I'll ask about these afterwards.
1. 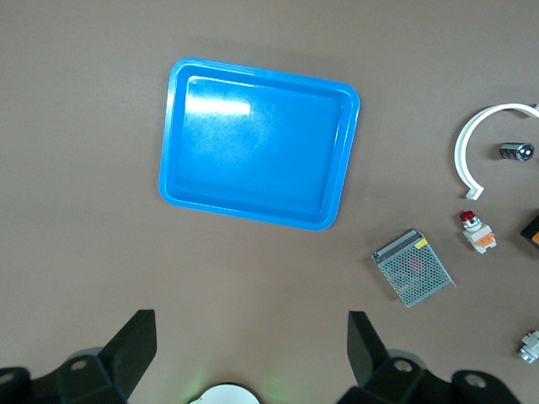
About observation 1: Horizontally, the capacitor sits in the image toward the right.
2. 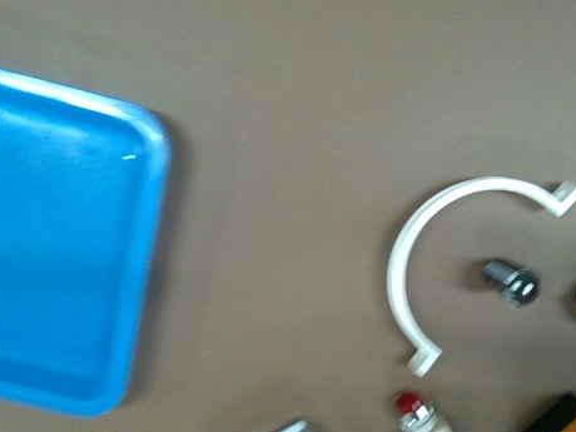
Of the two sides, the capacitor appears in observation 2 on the right.
